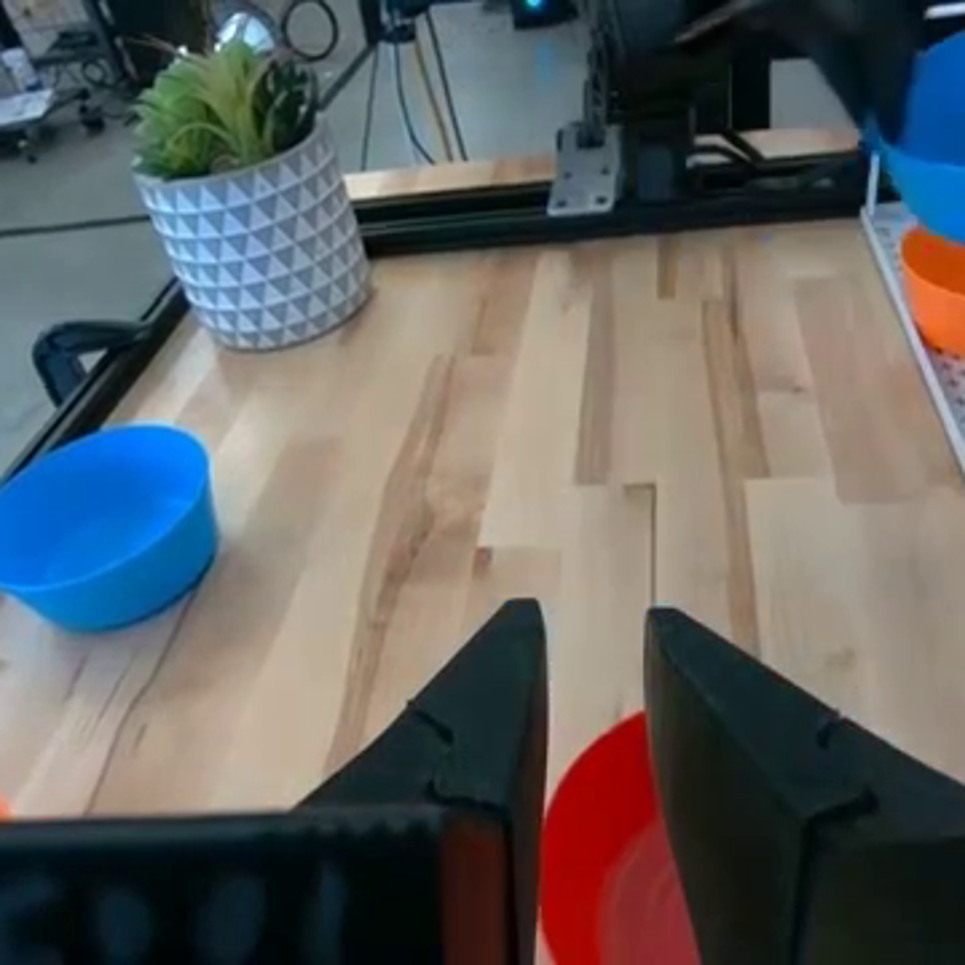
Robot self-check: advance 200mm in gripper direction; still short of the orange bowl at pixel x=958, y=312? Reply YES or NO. YES
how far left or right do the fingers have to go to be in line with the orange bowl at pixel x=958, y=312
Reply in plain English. 221mm right or so.
